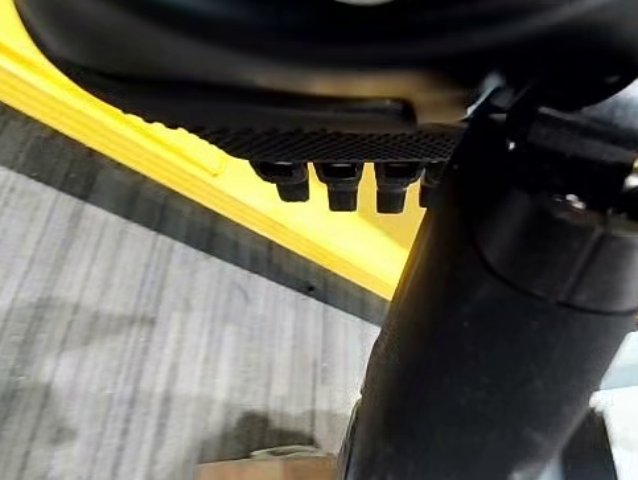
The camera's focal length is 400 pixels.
What's the spatial distance between the surface at (x=213, y=466) and the surface at (x=525, y=316)? A rough figure will do.
Answer: approximately 59 centimetres
What distance is there between the surface at (x=239, y=314) and the surface at (x=69, y=284)? A rough figure will do.
Answer: approximately 22 centimetres
Estimate how far from the lens the surface at (x=69, y=284) is. A rough figure will do.
Answer: approximately 53 centimetres
